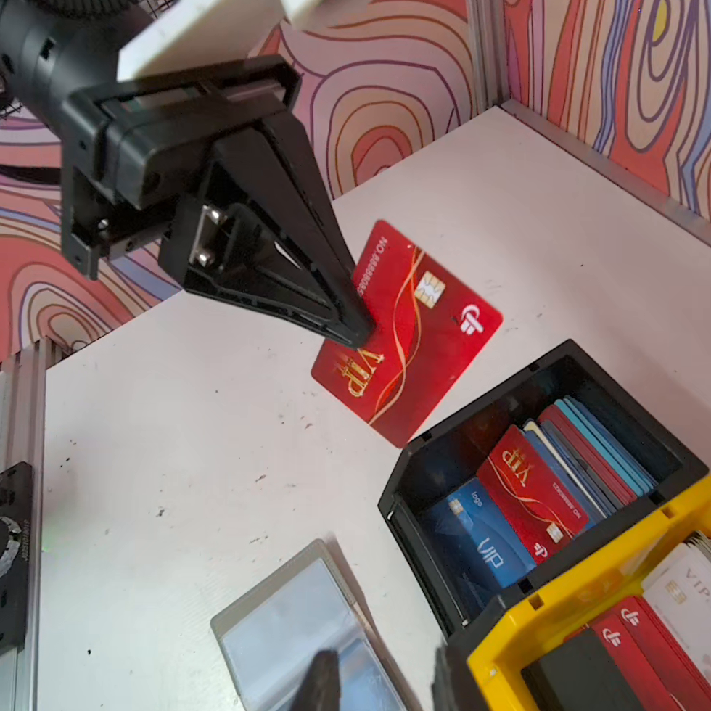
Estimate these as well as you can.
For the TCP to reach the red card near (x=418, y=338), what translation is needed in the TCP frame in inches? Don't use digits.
right by zero inches, up by one inch and forward by five inches

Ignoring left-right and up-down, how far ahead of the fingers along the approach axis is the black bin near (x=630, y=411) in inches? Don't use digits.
nine inches

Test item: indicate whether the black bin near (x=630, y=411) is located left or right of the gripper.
right

